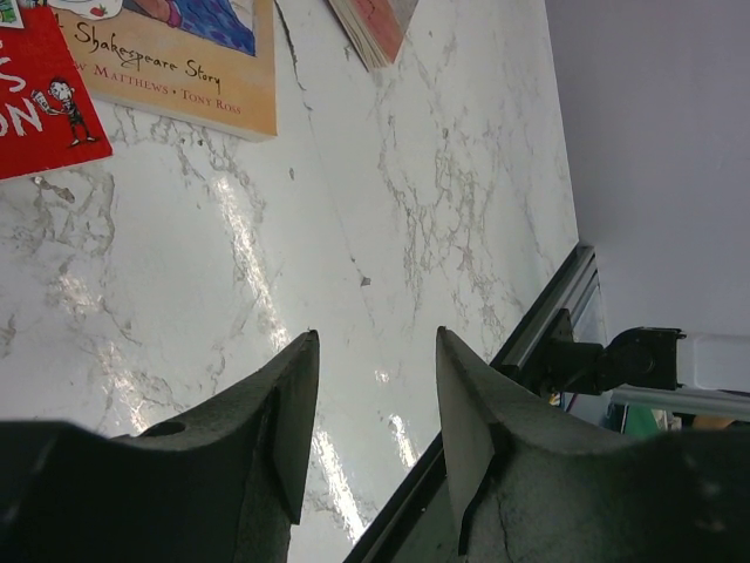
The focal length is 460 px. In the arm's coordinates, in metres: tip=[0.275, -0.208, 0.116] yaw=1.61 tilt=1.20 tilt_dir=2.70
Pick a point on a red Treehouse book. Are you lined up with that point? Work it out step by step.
Red Treehouse book: pixel (50, 128)
Spot straight below the gripper: (203, 337)
Error right in the picture ≈ -0.073 m
Error up in the picture ≈ 0.071 m
Picture right, in the arm's axes = (cos(yaw), sin(yaw)) = (cos(1.61), sin(1.61)) = (-0.039, 0.999)
Picture up, in the arm's axes = (-sin(yaw), cos(yaw)) = (-0.999, -0.039)
Move = error right × picture right + error up × picture up = -0.073 × (-0.039, 0.999) + 0.071 × (-0.999, -0.039) = (-0.068, -0.076) m
Target = tip + move = (0.275, -0.208) + (-0.068, -0.076) = (0.207, -0.284) m
Length of the move = √((-0.068)² + (-0.076)²) = 0.102 m
Lined up (within 0.02 m)? 0.102 ≥ 0.02, so no
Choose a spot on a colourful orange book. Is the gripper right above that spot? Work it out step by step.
Colourful orange book: pixel (376, 24)
Spot straight below the gripper: (203, 337)
Error right in the picture ≈ 0.101 m
Error up in the picture ≈ 0.203 m
Picture right, in the arm's axes = (cos(yaw), sin(yaw)) = (cos(1.61), sin(1.61)) = (-0.039, 0.999)
Picture up, in the arm's axes = (-sin(yaw), cos(yaw)) = (-0.999, -0.039)
Move = error right × picture right + error up × picture up = 0.101 × (-0.039, 0.999) + 0.203 × (-0.999, -0.039) = (-0.207, 0.093) m
Target = tip + move = (0.275, -0.208) + (-0.207, 0.093) = (0.068, -0.115) m
Length of the move = √((-0.207)² + 0.093²) = 0.227 m
Lined up (within 0.02 m)? 0.227 ≥ 0.02, so no
